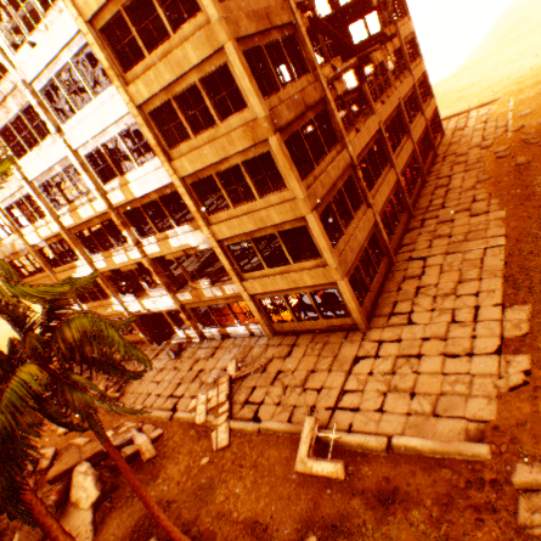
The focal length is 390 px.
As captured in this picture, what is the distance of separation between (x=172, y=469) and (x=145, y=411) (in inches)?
336

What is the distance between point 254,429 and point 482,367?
26.5ft

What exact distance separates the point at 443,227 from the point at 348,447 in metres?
13.3

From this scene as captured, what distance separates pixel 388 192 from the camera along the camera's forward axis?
20540 mm

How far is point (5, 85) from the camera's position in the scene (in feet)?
57.4

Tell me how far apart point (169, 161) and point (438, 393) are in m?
12.9

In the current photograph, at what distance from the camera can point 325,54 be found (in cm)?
1727

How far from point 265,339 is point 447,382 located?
9276 millimetres

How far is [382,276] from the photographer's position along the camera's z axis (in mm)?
18592

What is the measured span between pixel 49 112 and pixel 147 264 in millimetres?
7984

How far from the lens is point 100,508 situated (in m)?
13.9

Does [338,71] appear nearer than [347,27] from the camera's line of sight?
Yes

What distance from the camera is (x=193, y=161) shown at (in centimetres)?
1507

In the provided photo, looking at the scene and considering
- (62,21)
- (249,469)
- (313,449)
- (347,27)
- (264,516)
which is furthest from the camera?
(347,27)

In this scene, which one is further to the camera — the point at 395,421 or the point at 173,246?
the point at 173,246

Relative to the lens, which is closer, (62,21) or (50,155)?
(62,21)

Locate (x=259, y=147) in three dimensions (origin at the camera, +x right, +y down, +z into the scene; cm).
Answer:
(-37, -427, 1358)

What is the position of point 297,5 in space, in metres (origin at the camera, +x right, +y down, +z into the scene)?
(1.11, -10.82, 15.98)

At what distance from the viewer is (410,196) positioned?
24.0 metres

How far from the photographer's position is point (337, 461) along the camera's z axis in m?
11.6

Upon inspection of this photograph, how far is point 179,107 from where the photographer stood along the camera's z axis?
14183mm

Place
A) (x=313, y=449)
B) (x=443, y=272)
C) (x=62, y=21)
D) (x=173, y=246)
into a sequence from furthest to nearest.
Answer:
(x=173, y=246) → (x=443, y=272) → (x=62, y=21) → (x=313, y=449)

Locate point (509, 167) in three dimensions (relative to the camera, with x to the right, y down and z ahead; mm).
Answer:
(13716, -5901, 22139)
